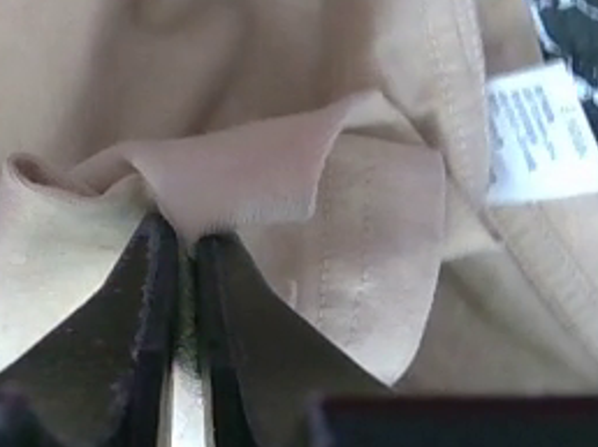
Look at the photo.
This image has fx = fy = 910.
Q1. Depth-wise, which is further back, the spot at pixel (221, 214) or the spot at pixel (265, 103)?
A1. spot at pixel (265, 103)

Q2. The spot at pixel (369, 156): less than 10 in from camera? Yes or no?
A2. Yes

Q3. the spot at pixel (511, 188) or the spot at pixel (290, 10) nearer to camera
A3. spot at pixel (290, 10)

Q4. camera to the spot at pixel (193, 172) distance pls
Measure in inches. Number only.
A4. 5.7

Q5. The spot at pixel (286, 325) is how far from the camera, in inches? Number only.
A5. 3.9

